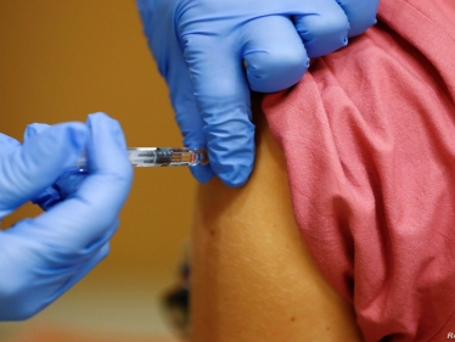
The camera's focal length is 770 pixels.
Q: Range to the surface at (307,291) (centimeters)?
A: approximately 35.8 cm
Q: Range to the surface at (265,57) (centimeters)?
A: approximately 34.8 cm
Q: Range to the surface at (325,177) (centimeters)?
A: approximately 34.1 cm
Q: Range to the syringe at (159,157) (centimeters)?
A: approximately 37.2 cm
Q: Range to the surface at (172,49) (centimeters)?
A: approximately 40.8 cm
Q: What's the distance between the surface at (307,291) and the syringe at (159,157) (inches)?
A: approximately 3.7 in
